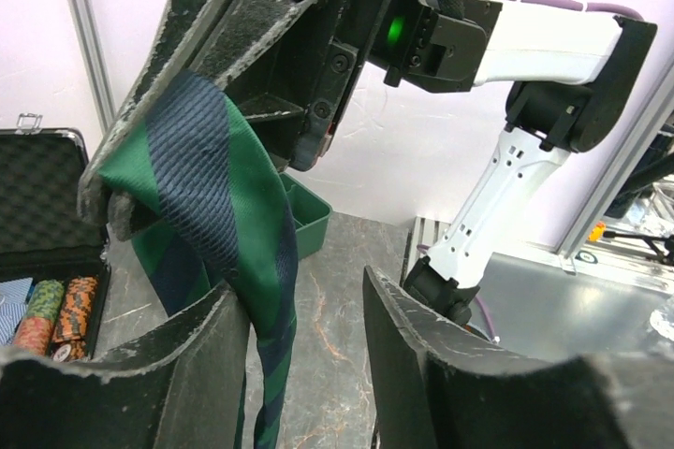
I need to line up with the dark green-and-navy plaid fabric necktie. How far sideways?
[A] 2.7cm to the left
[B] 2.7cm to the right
A
